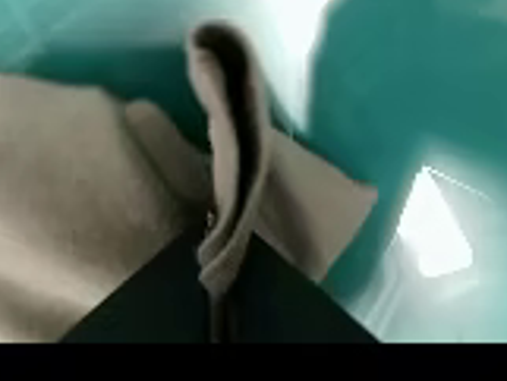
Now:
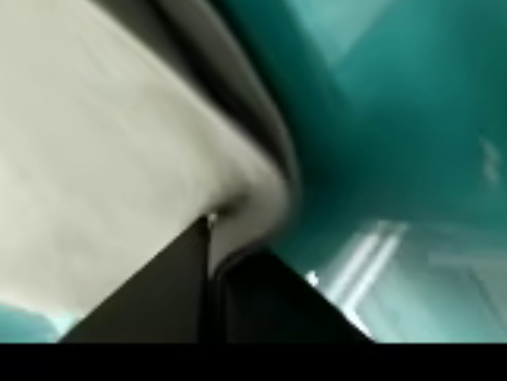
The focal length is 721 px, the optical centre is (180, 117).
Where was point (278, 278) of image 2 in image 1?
on the gripper
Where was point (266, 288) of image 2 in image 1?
on the gripper
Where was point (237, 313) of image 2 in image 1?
on the gripper
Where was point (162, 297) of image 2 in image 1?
on the gripper
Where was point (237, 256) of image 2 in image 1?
on the gripper
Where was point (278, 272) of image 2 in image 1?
on the gripper
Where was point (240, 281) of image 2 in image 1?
on the gripper
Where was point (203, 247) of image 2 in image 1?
on the gripper
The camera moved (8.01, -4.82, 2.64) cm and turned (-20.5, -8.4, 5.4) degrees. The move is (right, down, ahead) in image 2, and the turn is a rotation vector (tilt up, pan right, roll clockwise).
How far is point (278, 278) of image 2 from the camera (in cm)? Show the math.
Match in image 1: it moves with the camera, so can't triangulate
Depth ~ 12.9 cm
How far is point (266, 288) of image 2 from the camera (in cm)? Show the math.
Match in image 1: it moves with the camera, so can't triangulate
Depth ~ 12.5 cm
